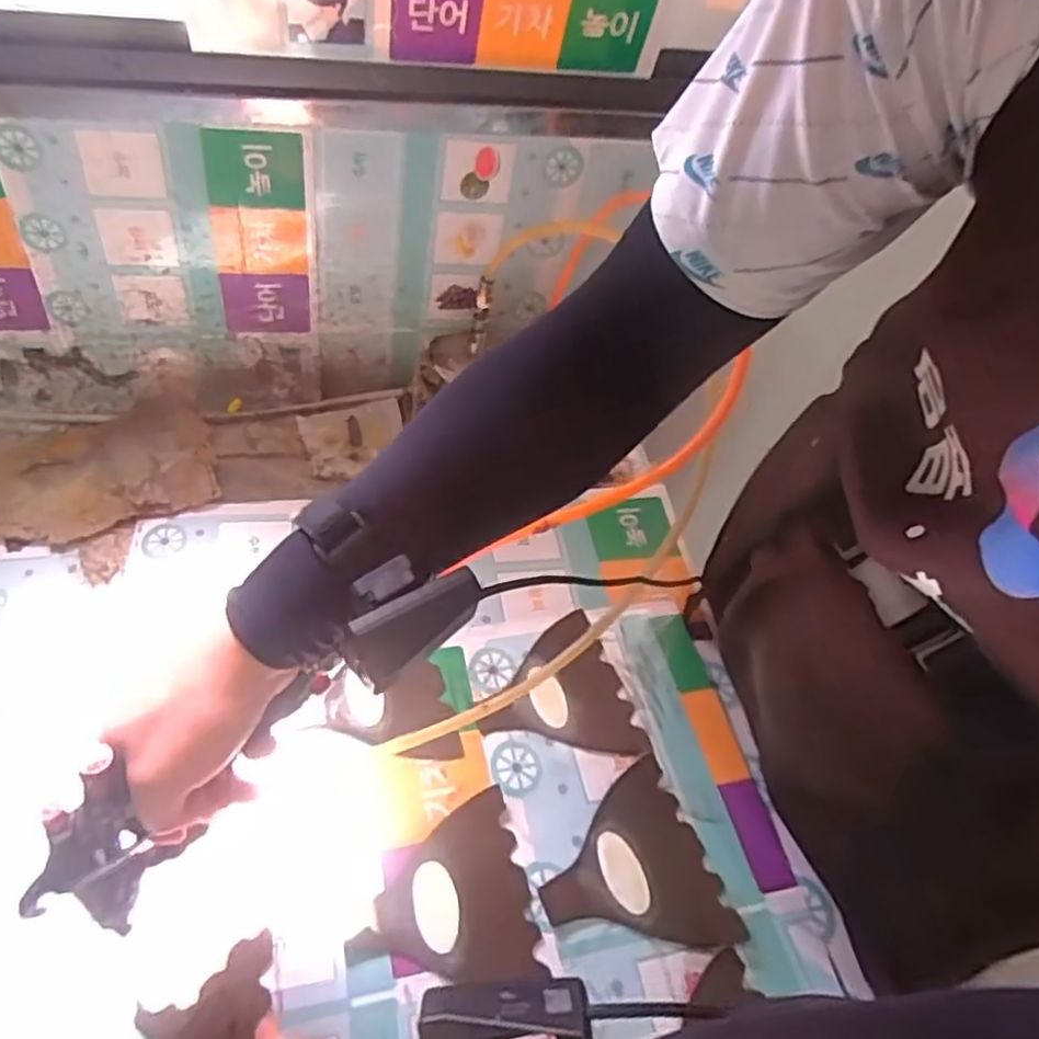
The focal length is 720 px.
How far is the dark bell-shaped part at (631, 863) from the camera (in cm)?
49.0
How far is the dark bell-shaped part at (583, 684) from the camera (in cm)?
56.7
